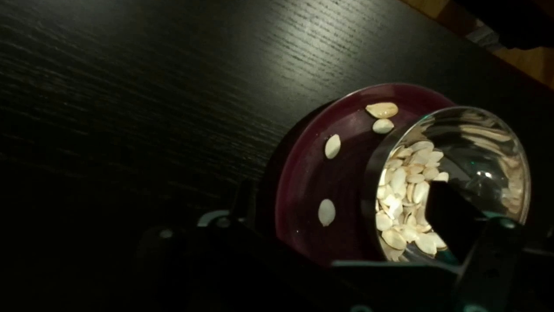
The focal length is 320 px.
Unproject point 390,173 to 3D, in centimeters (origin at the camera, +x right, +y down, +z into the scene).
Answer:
(8.2, 1.3, 23.2)

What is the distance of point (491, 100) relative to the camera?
0.276 meters

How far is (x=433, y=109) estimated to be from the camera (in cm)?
24.2

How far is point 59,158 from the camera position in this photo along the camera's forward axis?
20.1cm

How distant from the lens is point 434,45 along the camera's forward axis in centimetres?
25.8

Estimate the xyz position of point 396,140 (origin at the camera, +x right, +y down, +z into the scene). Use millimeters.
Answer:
(73, -9, 196)

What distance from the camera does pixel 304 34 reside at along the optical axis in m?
0.231

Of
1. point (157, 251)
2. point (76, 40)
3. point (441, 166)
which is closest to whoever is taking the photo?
point (157, 251)

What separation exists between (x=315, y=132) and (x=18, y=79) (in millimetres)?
186

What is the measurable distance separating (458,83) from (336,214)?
0.152 meters

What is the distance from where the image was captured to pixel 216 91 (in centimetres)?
22.0

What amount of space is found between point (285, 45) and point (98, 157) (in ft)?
0.480

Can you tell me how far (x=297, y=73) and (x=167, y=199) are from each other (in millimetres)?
128

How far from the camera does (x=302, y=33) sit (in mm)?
231

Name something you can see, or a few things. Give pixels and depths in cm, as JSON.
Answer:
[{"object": "magenta plate", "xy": [302, 182], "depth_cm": 23.3}, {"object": "silver bowl", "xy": [486, 143], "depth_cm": 21.8}]

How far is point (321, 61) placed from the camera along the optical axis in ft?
0.775

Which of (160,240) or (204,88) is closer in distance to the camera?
(160,240)

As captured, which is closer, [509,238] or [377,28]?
[509,238]
